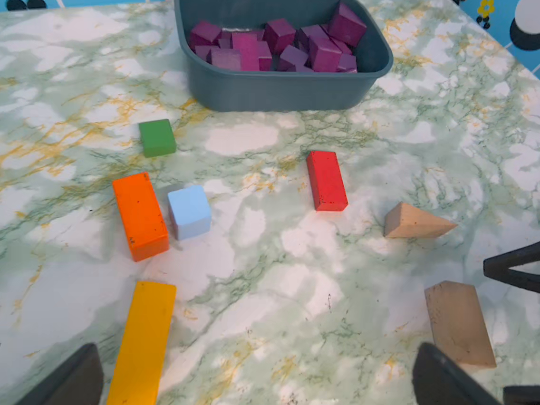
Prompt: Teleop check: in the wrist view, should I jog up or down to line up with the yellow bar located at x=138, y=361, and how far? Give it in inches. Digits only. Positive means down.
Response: 4.3

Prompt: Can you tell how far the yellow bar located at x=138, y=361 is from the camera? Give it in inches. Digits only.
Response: 8.4

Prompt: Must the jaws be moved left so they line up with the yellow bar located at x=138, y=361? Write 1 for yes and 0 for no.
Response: 1

